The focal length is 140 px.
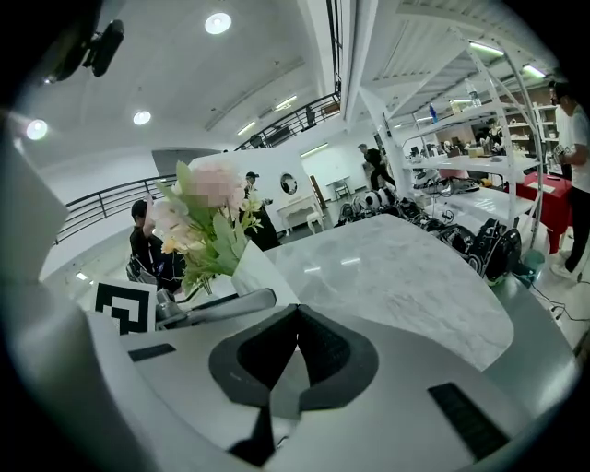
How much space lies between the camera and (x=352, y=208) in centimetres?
259.8

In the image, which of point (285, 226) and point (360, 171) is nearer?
point (285, 226)

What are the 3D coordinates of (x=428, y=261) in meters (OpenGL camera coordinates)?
(0.300, -0.053, -0.252)

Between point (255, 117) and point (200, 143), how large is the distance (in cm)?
325.1

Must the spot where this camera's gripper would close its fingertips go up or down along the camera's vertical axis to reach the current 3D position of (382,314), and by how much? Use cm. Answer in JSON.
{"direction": "down", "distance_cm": 8.3}

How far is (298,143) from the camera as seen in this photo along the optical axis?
4.310 meters

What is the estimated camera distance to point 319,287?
0.354 metres

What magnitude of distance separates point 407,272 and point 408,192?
2636 millimetres

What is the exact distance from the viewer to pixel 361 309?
0.786ft

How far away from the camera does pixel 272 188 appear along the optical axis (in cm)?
364.2

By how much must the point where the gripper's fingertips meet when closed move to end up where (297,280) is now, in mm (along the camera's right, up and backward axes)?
(3, -79, -316)

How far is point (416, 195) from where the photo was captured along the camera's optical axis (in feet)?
6.585

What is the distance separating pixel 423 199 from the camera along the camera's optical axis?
6.437 ft

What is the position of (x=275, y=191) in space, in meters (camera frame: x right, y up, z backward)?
(-0.641, 1.283, -3.657)

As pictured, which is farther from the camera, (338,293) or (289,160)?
(289,160)

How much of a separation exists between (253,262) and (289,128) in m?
5.866

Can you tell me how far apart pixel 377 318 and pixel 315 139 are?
5.330m

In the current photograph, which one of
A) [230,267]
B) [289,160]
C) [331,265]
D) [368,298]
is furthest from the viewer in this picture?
[289,160]

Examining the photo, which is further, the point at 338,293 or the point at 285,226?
the point at 285,226

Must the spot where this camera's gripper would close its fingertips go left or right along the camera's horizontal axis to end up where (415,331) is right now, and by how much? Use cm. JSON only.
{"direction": "right", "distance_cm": 18.4}

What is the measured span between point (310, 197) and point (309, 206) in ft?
0.655

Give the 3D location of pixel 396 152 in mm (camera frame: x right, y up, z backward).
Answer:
(1675, 1466, -1866)

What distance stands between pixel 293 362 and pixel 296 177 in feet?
12.316

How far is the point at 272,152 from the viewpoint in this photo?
131.95 inches

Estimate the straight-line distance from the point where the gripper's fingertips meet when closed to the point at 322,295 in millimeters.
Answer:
241

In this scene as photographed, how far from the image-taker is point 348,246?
47.9 centimetres

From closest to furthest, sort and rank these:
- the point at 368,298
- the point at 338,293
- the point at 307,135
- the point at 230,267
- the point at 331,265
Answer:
1. the point at 230,267
2. the point at 368,298
3. the point at 338,293
4. the point at 331,265
5. the point at 307,135
